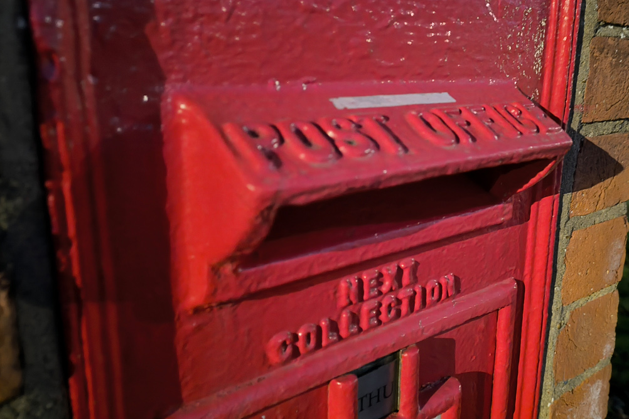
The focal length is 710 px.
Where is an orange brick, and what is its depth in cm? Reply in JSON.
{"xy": [577, 414], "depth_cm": 68.0}
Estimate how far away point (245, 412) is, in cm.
38.7
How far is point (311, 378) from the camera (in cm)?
40.8
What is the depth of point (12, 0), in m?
0.302
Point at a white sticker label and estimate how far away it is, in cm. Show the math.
Position in the image: (393, 100)
Opposite edges: (331, 102), (454, 98)
Size in pixels = √((454 − 331)² + (102 − 98)²) = 123 px
Actual size ≈ 6.9 cm
Distance = focal length × actual size / size in pixels = 710 × 6.9 / 123 = 39.8 cm
